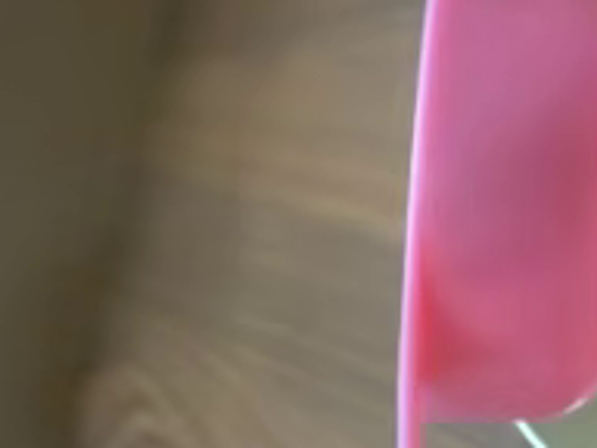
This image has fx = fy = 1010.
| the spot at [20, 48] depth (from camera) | 95.5 cm. |
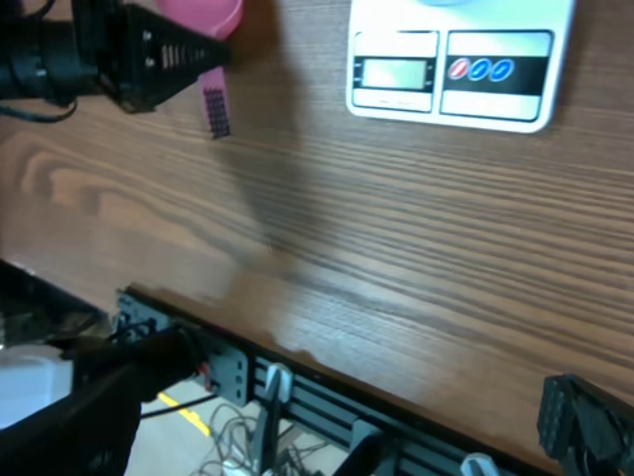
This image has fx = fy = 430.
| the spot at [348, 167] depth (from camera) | 37.1 cm. |
